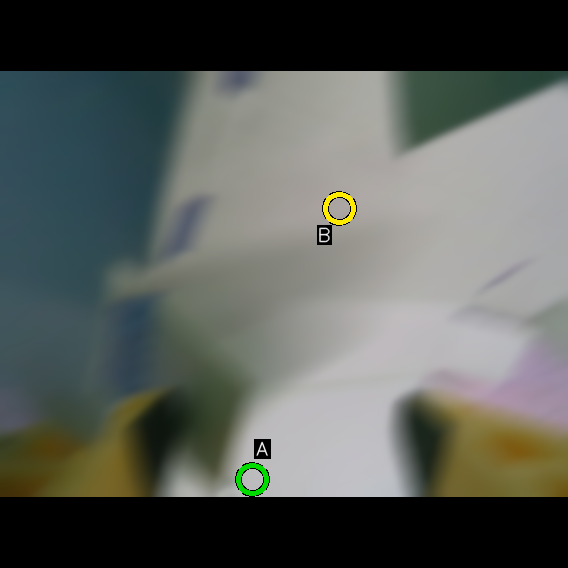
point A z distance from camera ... 148 mm
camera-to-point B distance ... 103 mm
